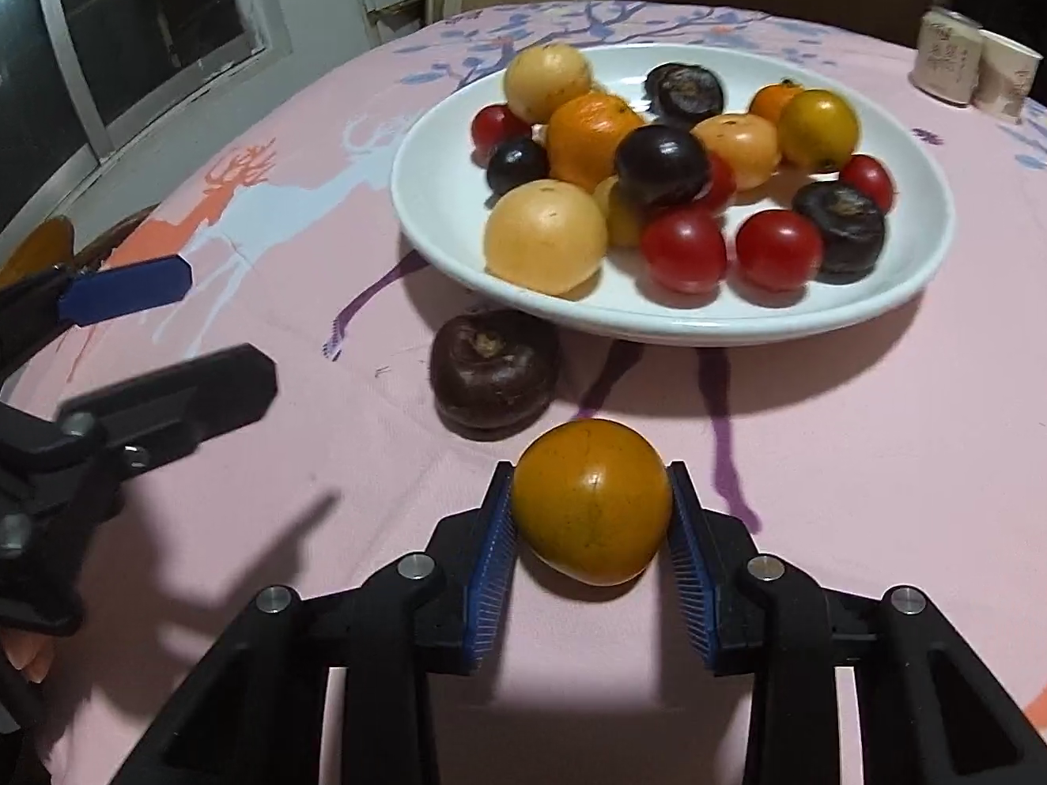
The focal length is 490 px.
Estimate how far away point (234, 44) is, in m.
0.864
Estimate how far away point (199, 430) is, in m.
0.073
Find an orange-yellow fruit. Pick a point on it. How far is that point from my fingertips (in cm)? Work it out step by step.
Where the fingertips would meet: pixel (597, 487), depth ~ 12.9 cm
Orange-yellow fruit: pixel (590, 510), depth ~ 9.3 cm
Ahead = object depth - fingertip depth = 9.3 - 12.9 = -3.6 cm
Right of the fingertips ~ -0.2 cm
Down from the fingertips ~ -0.5 cm
Distance = sqrt(ahead**2 + right**2 + down**2) = sqrt((-3.6)**2 + (-0.2)**2 + (-0.5)**2) = 3.6 cm
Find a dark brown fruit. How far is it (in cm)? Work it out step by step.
Location: (491, 373)
Edge pixels: (429, 374), (560, 374)
Size in pixels = 560 - 429 = 131 px
Actual size ~ 4.1 cm
Depth = focal length * actual size / size in pixels = 490 * 4.1 / 131 = 15.3 cm
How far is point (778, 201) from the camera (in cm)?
20.1
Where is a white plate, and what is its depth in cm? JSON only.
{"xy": [918, 225], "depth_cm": 16.6}
